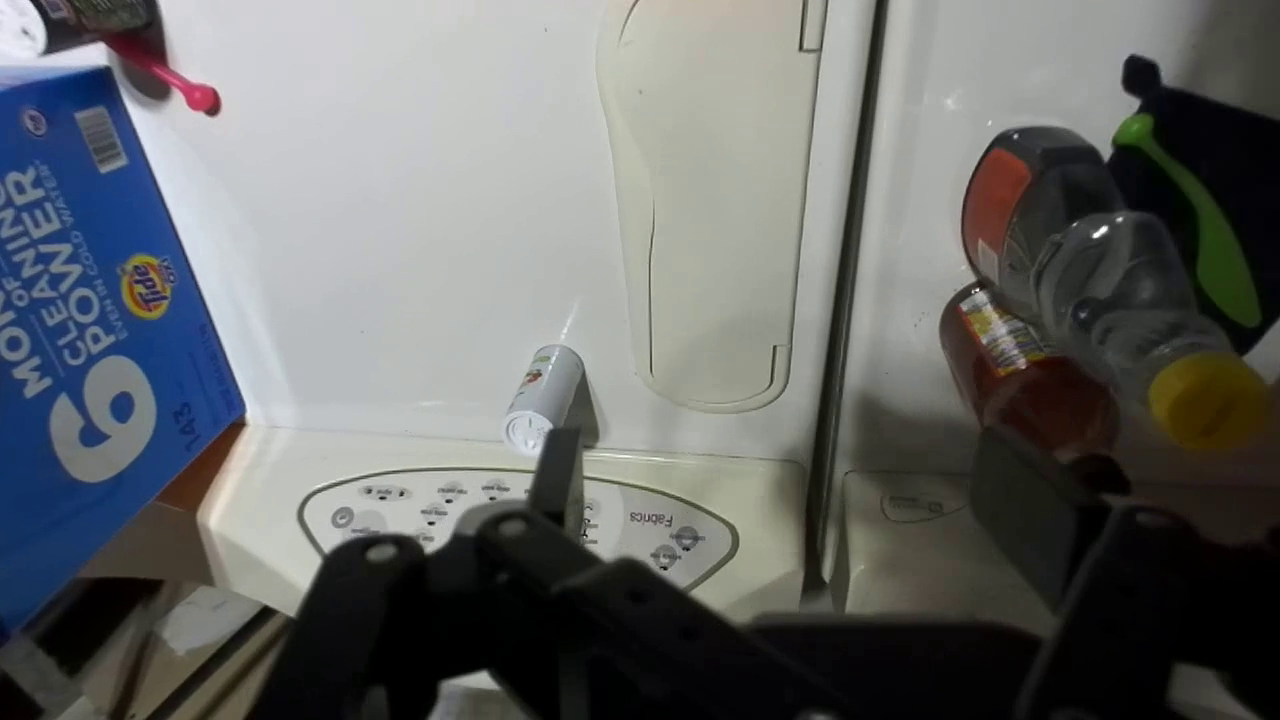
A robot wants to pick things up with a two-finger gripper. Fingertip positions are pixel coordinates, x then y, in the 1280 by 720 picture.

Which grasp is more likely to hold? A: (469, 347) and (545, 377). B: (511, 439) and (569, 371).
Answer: B

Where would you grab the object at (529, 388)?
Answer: [[504, 387], [575, 422]]

